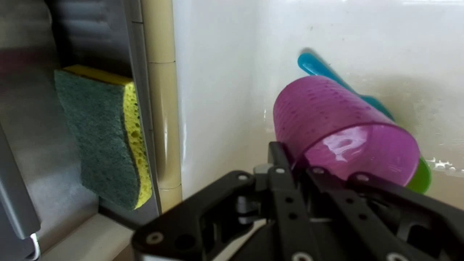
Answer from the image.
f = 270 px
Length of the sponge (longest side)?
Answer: 0.121 metres
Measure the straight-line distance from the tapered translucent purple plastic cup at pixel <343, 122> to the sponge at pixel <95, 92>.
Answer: 0.178 metres
